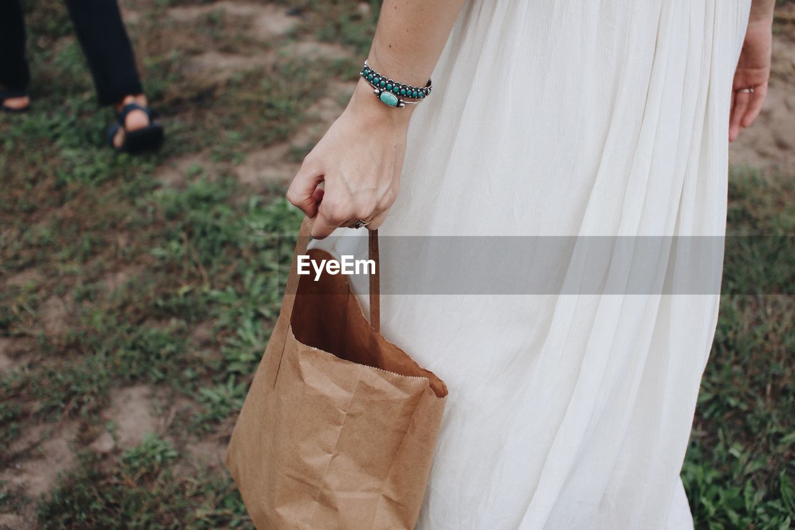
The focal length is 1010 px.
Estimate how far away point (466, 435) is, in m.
1.03
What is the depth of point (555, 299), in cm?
100.6
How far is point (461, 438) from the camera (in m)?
1.03
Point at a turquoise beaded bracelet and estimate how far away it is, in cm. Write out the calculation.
Location: (394, 89)
Edge pixels: (362, 76), (423, 99)
Size in the image = √((423 - 362)² + (99 - 76)²) = 65 px
Actual size ≈ 6.0 cm
Distance = focal length × actual size / size in the image = 1010 × 6.0 / 65 = 93.2 cm
